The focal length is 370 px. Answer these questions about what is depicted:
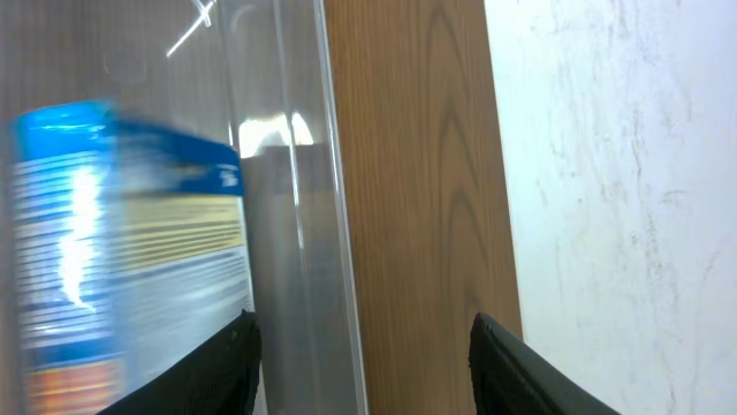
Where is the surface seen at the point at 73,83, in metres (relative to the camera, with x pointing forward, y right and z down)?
(0.191, -0.151, -0.063)

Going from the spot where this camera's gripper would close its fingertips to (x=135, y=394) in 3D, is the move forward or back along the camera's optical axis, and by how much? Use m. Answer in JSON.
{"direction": "back", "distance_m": 0.038}

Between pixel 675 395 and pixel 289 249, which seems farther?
pixel 675 395

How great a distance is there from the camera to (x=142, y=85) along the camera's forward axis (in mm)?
212

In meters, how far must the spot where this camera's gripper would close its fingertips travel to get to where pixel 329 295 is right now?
0.192

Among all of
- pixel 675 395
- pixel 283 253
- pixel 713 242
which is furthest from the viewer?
pixel 675 395

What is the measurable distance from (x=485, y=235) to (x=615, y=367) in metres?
0.180

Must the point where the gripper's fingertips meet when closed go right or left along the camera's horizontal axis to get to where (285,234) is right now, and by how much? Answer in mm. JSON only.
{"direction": "left", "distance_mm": 56}

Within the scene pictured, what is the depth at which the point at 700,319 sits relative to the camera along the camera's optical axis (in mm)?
322

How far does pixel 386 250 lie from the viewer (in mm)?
324

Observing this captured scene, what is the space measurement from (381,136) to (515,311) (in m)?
0.279

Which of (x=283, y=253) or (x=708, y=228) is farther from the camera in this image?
(x=708, y=228)

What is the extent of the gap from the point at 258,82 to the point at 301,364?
20.0cm

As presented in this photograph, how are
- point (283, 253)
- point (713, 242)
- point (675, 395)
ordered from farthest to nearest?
point (675, 395), point (713, 242), point (283, 253)

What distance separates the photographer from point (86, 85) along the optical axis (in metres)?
0.195

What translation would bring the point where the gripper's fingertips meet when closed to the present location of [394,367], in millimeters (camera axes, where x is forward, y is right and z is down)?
(221, 25, 102)

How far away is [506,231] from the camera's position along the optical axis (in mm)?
457

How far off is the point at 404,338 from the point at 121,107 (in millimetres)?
270

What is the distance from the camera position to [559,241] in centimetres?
40.9

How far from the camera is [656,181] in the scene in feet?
1.114

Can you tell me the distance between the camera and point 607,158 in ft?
1.208

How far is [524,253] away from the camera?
0.437 meters

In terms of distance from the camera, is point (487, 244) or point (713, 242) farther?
point (487, 244)

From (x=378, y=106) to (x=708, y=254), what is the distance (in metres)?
0.311

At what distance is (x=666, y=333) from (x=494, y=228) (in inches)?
7.22

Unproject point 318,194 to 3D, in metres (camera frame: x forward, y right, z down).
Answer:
(0.285, -0.036, -0.009)

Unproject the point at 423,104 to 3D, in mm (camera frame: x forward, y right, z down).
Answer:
(379, 59, -103)
